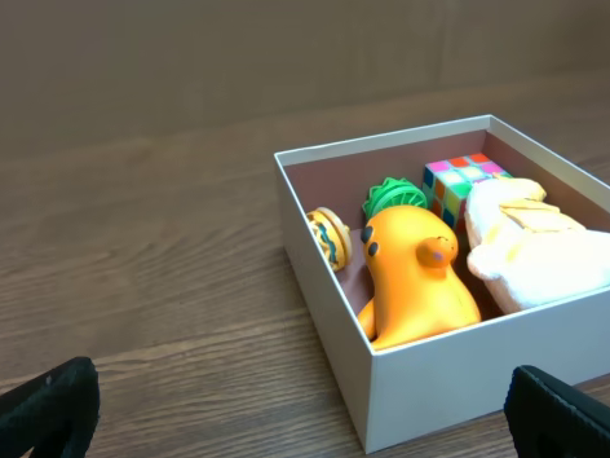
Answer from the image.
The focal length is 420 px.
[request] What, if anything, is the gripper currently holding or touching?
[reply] The gripper is not holding or touching anything.
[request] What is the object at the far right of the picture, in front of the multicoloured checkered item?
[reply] A white, soft-looking plush item
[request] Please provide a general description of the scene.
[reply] An open, light-coloured box containing several colourful toy-like items rests on a brown wood-grain surface. The left side of the surface is largely clear, and two dark gripper fingers are visible at the lower edges of the picture.
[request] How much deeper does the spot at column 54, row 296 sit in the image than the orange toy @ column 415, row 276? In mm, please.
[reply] 91 millimeters
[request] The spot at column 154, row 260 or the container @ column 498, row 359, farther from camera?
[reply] the spot at column 154, row 260
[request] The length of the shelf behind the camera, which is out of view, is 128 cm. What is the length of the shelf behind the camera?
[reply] The shelf behind the camera is 128 cm long.
